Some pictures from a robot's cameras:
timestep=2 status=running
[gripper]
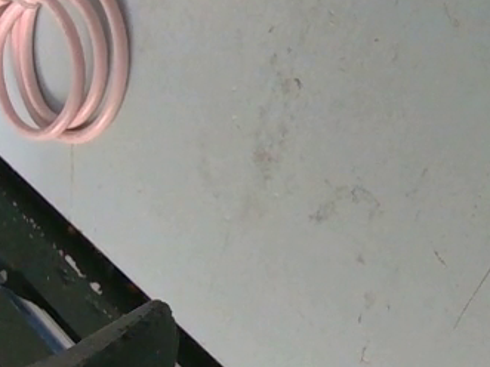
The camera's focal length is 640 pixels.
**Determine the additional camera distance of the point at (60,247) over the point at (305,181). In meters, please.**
Roughly 0.134 metres.

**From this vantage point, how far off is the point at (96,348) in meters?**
Roughly 0.113 metres.

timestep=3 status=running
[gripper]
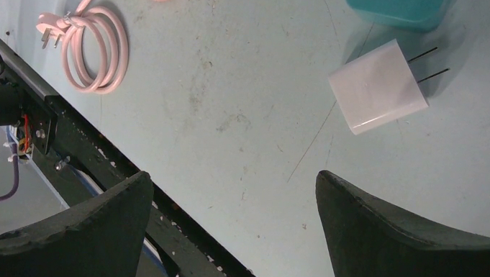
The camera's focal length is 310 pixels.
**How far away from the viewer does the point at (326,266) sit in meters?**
Roughly 0.236 metres.

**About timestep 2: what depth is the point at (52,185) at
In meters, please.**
Depth: 0.412 metres.

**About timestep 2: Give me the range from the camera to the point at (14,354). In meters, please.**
The depth is 0.448 metres.

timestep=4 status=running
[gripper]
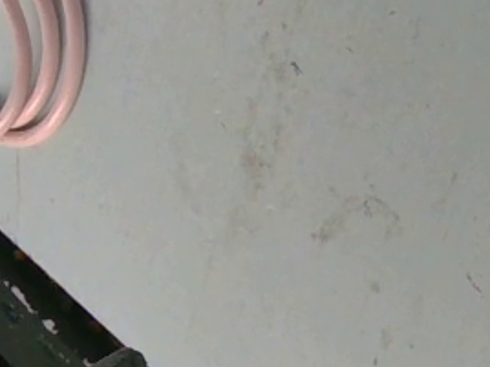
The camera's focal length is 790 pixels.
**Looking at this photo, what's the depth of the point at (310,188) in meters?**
Looks like 0.273 metres.

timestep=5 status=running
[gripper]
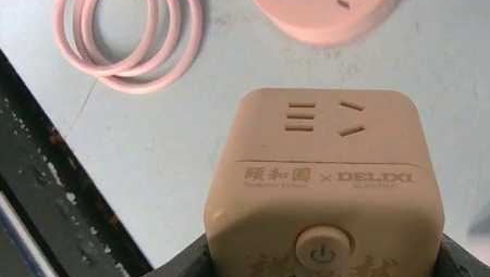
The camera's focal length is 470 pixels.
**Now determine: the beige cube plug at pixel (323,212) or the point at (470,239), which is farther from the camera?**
The point at (470,239) sits farther back.

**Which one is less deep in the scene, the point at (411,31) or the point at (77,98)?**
That would be the point at (411,31).

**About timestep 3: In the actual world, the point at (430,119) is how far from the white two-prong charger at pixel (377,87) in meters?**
It comes to 0.042 metres.

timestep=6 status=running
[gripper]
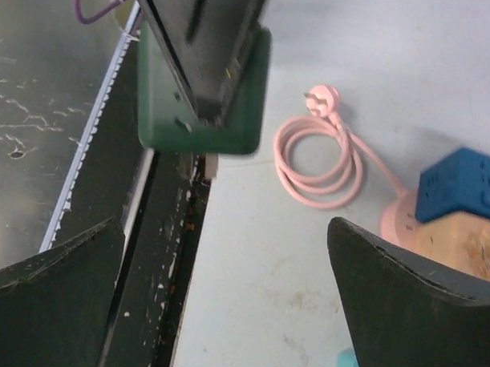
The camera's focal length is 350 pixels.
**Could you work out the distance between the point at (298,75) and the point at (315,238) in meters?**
It's about 0.207 metres.

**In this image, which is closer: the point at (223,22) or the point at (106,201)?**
The point at (223,22), by the look of it.

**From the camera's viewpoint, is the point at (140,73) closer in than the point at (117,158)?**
Yes

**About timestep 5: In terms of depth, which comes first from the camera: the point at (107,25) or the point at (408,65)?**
The point at (408,65) is in front.

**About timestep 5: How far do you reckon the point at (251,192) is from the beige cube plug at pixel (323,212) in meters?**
It's about 0.017 metres.

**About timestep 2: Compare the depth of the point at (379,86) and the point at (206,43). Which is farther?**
The point at (206,43), I'd say.

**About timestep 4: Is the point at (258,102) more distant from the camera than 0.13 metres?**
Yes

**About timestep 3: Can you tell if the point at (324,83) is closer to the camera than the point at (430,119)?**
No

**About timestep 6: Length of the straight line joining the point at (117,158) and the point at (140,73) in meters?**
I get 0.233 metres.

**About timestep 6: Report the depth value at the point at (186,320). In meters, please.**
Looks like 0.318 metres.

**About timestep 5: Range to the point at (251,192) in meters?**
Estimated at 0.105 metres.

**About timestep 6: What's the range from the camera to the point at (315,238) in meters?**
Somewhere near 0.363 metres.

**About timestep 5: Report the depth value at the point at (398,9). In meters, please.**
Close to 0.291 metres.

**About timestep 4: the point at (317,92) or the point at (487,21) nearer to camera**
I'd say the point at (487,21).

